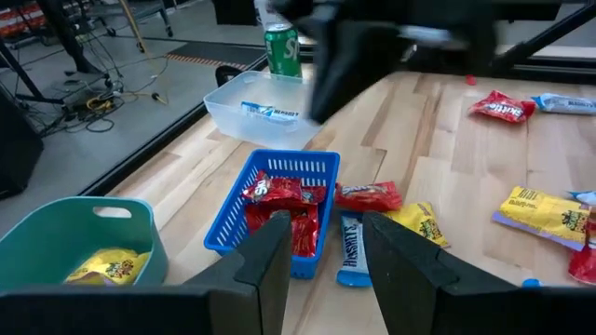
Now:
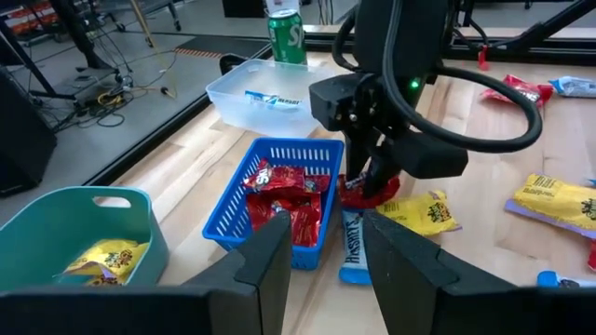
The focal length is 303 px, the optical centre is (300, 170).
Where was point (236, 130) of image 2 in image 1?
[232, 141]
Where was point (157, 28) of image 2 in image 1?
[149, 33]
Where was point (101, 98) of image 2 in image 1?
[90, 102]
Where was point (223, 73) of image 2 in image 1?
[218, 82]
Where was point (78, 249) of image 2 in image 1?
[78, 259]
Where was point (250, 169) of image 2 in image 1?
[249, 180]
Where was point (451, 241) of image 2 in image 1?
hidden
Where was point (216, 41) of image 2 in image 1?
[209, 48]
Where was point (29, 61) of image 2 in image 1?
[16, 64]
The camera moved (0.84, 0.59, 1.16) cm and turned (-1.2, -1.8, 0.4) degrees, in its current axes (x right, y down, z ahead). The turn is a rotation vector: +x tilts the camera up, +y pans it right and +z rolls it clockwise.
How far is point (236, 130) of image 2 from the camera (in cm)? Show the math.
In image 1: (232, 141)
Lens distortion: small
Without the rotation = (232, 141) rotated by (1.2, 1.8, -0.4) degrees = (242, 135)
Parallax in x = 242 - 236 = 6 px, too small to triangulate
Depth ≈ 50.6 cm
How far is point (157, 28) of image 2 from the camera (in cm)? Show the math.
In image 1: (149, 33)
Lens distortion: small
Without the rotation = (149, 33) rotated by (1.2, 1.8, -0.4) degrees = (158, 28)
Parallax in x = 158 - 157 = 1 px, too small to triangulate
Depth ≈ 441.0 cm
